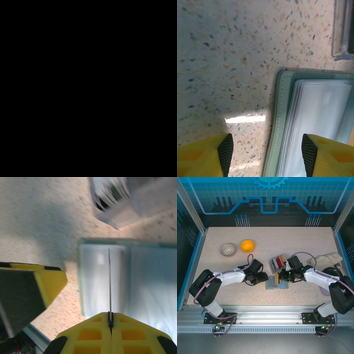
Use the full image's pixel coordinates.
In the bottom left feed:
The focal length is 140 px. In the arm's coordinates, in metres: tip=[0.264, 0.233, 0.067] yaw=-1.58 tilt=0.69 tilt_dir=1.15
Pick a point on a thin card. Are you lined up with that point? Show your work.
Thin card: pixel (109, 280)
Going straight down, the gripper lands at: (145, 294)
Error right in the image ≈ -0.041 m
Error up in the image ≈ 0.007 m
Image right, in the arm's axes = (cos(yaw), sin(yaw)) = (cos(-1.58), sin(-1.58)) = (-0.009, -1.000)
Image up, in the arm's axes = (-sin(yaw), cos(yaw)) = (1.000, -0.009)
Move = error right × image right + error up × image up = -0.041 × (-0.009, -1.000) + 0.007 × (1.000, -0.009) = (0.007, 0.041) m
Target = tip + move = (0.264, 0.233) + (0.007, 0.041) = (0.271, 0.274) m
Distance to move = √(0.007² + 0.041²) = 0.042 m
Lined up (within 0.02 m)? 0.042 ≥ 0.02, so no
